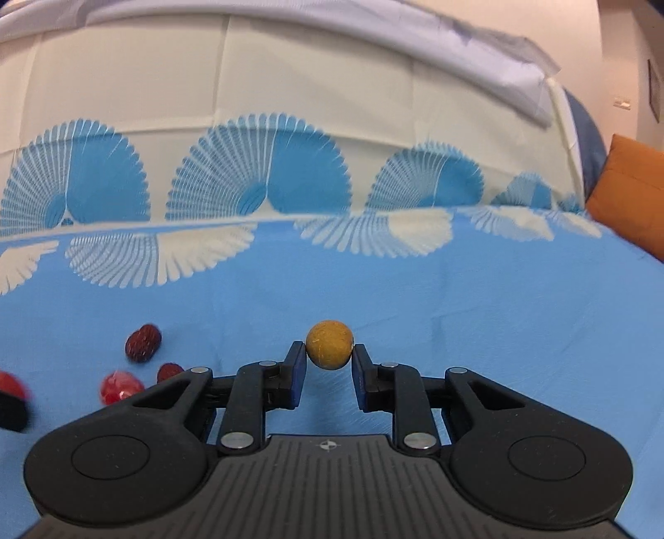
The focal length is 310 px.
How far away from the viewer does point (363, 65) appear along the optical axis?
41.0 cm

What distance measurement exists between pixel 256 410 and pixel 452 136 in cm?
57.8

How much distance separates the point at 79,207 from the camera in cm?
32.0

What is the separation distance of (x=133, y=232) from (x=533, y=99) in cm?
85.8

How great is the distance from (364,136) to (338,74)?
0.360 ft

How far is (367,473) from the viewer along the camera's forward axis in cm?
4.8

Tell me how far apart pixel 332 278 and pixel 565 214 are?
29.98 inches

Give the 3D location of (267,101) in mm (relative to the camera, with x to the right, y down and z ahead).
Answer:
(-89, -250, 382)

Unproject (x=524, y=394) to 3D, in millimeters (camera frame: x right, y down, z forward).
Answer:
(144, 86, 185)

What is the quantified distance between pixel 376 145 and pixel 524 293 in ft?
1.029

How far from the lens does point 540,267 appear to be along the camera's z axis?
1.218 feet

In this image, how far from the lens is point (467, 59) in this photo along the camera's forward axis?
45.5 cm

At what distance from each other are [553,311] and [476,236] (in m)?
0.187

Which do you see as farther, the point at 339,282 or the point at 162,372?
the point at 339,282

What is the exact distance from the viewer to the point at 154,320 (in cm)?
22.3

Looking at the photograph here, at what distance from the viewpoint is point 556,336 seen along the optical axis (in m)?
0.245

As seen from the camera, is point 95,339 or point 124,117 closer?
point 95,339

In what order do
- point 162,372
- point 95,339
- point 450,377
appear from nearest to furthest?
1. point 450,377
2. point 162,372
3. point 95,339

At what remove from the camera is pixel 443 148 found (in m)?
0.499

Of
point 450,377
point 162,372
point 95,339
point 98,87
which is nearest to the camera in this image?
point 450,377

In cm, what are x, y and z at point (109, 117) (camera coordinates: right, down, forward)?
(-30.1, -22.1, 30.1)

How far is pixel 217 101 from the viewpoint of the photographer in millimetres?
357

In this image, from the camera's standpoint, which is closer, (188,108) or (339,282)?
(339,282)
